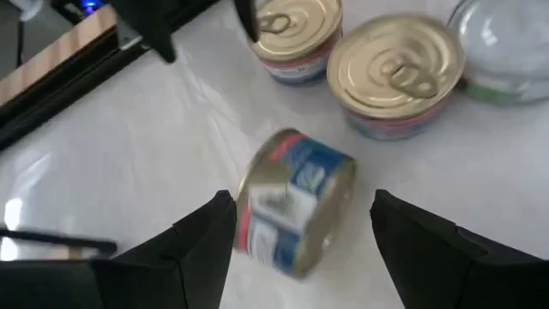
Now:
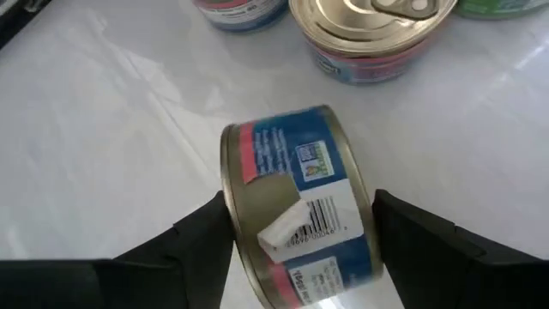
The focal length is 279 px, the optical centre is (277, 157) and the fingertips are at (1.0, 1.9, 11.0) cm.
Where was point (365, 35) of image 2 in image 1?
[380, 104]
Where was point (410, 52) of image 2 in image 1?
[414, 121]
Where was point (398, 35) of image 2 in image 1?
[405, 107]
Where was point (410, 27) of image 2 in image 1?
[415, 103]
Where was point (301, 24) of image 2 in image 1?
[333, 89]
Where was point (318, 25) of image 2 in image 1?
[346, 91]
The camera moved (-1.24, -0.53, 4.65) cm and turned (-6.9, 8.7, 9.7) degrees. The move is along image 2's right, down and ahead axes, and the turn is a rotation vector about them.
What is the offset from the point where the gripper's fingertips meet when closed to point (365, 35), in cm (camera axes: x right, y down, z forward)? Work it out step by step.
In image 1: (380, 104)
Lens distortion: small
With the camera's turn undone = (380, 104) rotated by (6.9, -8.7, -9.7) degrees = (324, 58)
Parallax in x = 324 - 365 = -41 px
Pixels from centre = 324 - 277 = 47 px
Depth = (focal length * move right - pixels from centre * move ahead) / parallax = (279 * (-1.24) - 47 * 4.65) / (-41) = (-345.96 - 218.55) / (-41) = -564.51 / (-41) = 13.8 cm
Right of the camera = (x - centre x) * depth / focal length = (365 - 277) * 13.8 / 279 = 4.4 cm
Down from the camera = (y - centre y) * depth / focal length = (35 - 157) * 13.8 / 279 = -6.0 cm
From the fingertips = (right, down, depth) - fingertips = (4.4, -6.0, 13.8) - (1.0, 1.9, 11.0) = (3.4, -7.9, 2.8) cm
Between the fingers? no
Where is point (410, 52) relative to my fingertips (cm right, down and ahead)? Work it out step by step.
In image 1: (414, 121)
Lens distortion: small
With the camera's turn undone = (414, 121) rotated by (6.9, -8.7, -9.7) degrees = (357, 71)
Parallax in x = 357 - 410 = -53 px
Pixels from centre = 357 - 277 = 80 px
Depth = (focal length * move right - pixels from centre * move ahead) / parallax = (279 * (-1.24) - 80 * 4.65) / (-53) = (-345.96 - 372) / (-53) = -717.96 / (-53) = 13.5 cm
Right of the camera = (x - centre x) * depth / focal length = (410 - 277) * 13.5 / 279 = 6.4 cm
Down from the camera = (y - centre y) * depth / focal length = (52 - 157) * 13.5 / 279 = -5.1 cm
From the fingertips = (right, down, depth) - fingertips = (6.4, -5.1, 13.5) - (1.0, 1.9, 11.0) = (5.4, -7.0, 2.5) cm
Between the fingers? no
